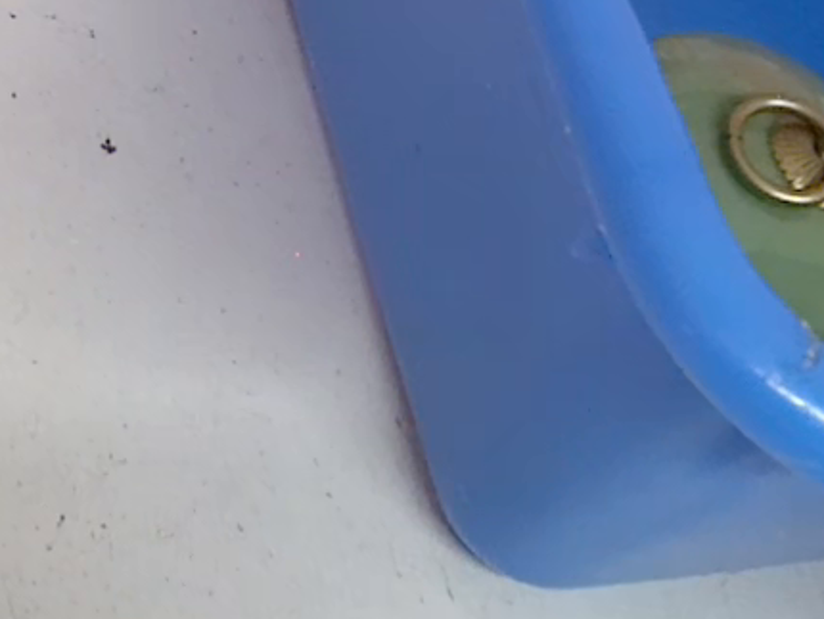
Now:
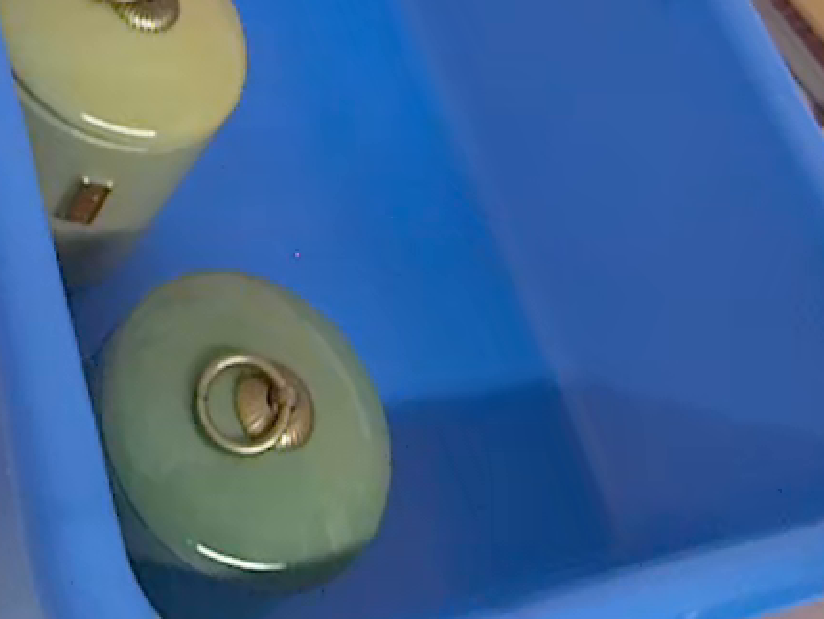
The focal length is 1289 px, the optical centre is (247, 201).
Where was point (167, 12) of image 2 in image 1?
out of view
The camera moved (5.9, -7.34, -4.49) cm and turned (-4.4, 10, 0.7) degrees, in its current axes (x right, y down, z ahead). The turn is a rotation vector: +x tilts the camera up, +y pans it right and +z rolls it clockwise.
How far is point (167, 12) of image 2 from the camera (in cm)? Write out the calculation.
In image 1: out of view, so can't triangulate
Estimated depth ≈ 35.4 cm
